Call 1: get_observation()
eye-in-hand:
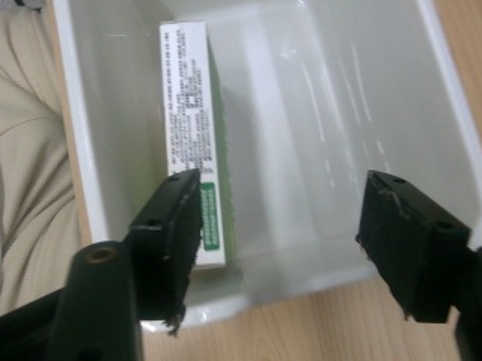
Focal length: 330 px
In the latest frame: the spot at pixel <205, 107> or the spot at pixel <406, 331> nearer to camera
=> the spot at pixel <205, 107>
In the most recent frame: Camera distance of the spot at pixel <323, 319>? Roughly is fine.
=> ~26 centimetres
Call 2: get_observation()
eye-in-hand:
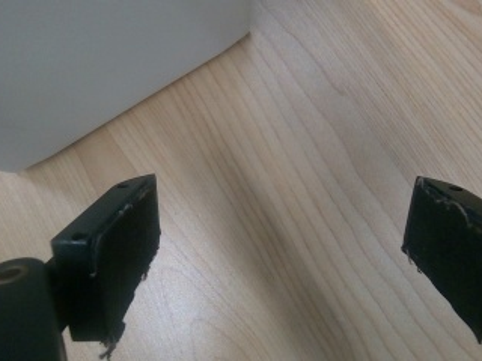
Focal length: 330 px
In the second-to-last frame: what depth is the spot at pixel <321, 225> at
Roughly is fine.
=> ~27 centimetres
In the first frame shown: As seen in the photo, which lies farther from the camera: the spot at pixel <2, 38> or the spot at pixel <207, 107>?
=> the spot at pixel <2, 38>
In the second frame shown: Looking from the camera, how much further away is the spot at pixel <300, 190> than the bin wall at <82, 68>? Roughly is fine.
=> ~5 centimetres
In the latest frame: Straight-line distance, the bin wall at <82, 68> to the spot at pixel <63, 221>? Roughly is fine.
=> ~9 centimetres
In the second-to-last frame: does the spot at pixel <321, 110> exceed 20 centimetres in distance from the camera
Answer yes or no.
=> yes
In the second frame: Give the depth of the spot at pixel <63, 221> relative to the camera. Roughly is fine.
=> ~17 centimetres
